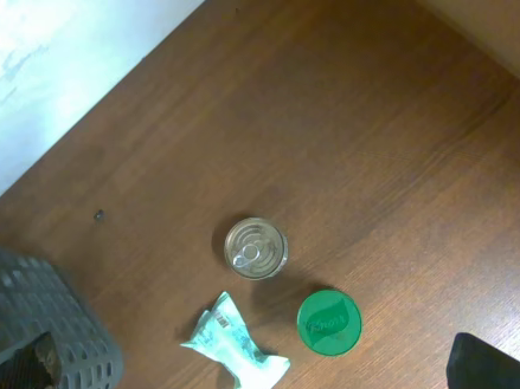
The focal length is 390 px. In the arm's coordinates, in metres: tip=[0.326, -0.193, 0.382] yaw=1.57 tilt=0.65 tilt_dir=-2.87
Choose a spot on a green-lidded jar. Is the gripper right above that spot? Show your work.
Green-lidded jar: at (328, 319)
Spot straight below the gripper: (319, 303)
Offset right in the image ≈ 0.009 m
Offset up in the image ≈ -0.016 m
Image right, in the arm's axes = (cos(yaw), sin(yaw)) = (cos(1.57), sin(1.57)) = (0.001, 1.000)
Image up, in the arm's axes = (-sin(yaw), cos(yaw)) = (-1.000, 0.001)
Move = offset right * image right + offset up * image up = 0.009 * (0.001, 1.000) + (-0.016) * (-1.000, 0.001) = (0.016, 0.009) m
Target = tip + move = (0.326, -0.193) + (0.016, 0.009) = (0.342, -0.184) m
Distance to move = sqrt(0.016^2 + 0.009^2) = 0.018 m
Lined up (within 0.02 m)? 0.018 < 0.02, so yes
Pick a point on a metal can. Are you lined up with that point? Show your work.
Metal can: at (255, 240)
Spot straight below the gripper: (319, 303)
Offset right in the image ≈ -0.078 m
Offset up in the image ≈ 0.072 m
Image right, in the arm's axes = (cos(yaw), sin(yaw)) = (cos(1.57), sin(1.57)) = (0.001, 1.000)
Image up, in the arm's axes = (-sin(yaw), cos(yaw)) = (-1.000, 0.001)
Move = offset right * image right + offset up * image up = -0.078 * (0.001, 1.000) + 0.072 * (-1.000, 0.001) = (-0.072, -0.078) m
Target = tip + move = (0.326, -0.193) + (-0.072, -0.078) = (0.254, -0.271) m
Distance to move = sqrt((-0.072)^2 + (-0.078)^2) = 0.106 m
Lined up (within 0.02 m)? 0.106 >= 0.02, so no
